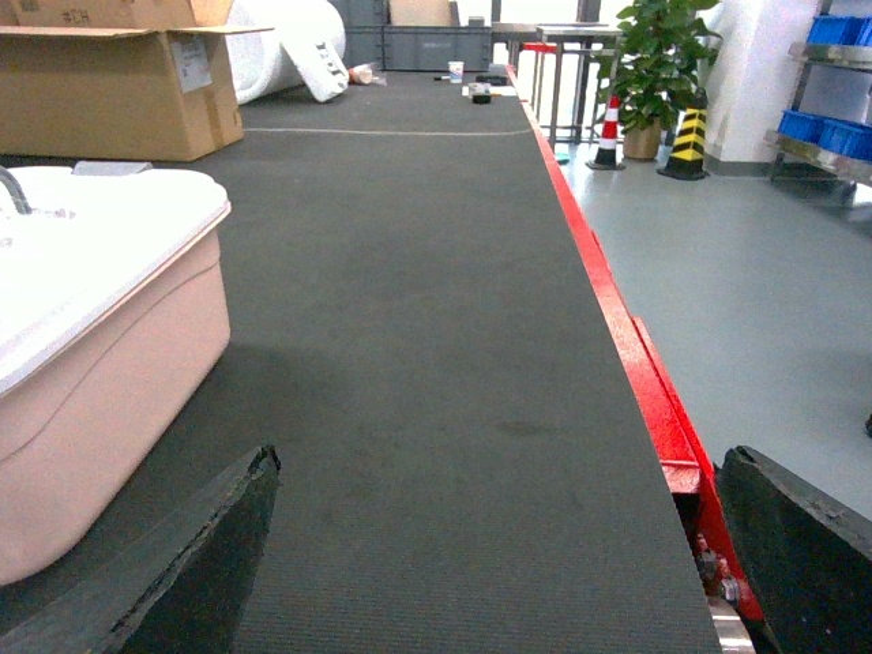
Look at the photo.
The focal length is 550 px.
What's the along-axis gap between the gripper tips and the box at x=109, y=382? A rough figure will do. 188 millimetres
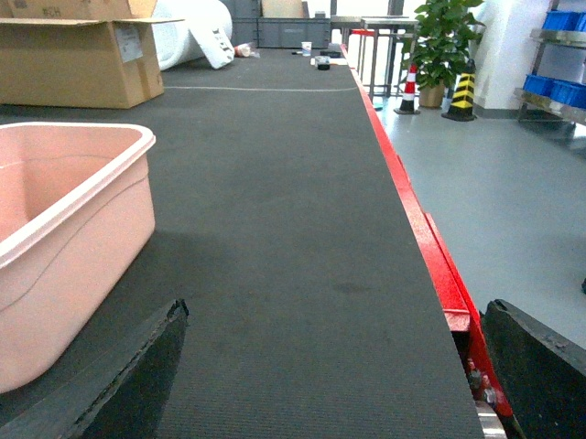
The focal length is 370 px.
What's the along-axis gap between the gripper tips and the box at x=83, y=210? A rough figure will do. 212 millimetres
